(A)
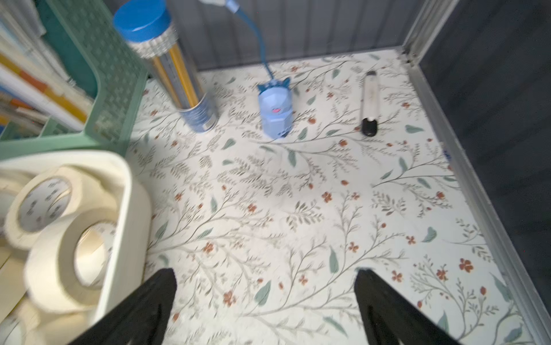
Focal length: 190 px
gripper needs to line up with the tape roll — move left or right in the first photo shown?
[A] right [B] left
[B] left
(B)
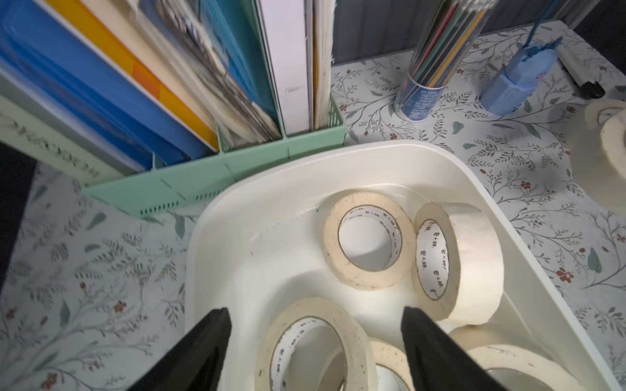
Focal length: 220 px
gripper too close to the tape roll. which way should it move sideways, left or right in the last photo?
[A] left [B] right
[A] left
